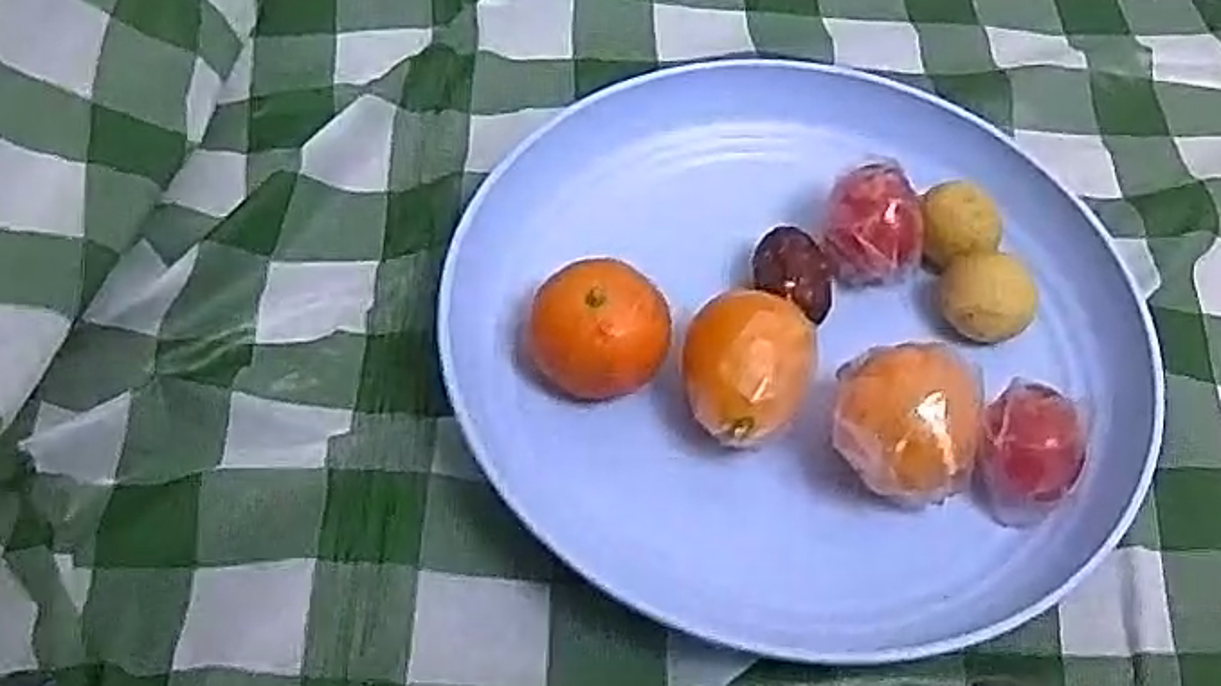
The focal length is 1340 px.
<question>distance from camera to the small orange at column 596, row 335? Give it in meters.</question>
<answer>0.344 m.</answer>
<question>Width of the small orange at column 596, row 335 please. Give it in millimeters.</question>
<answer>37 mm.</answer>
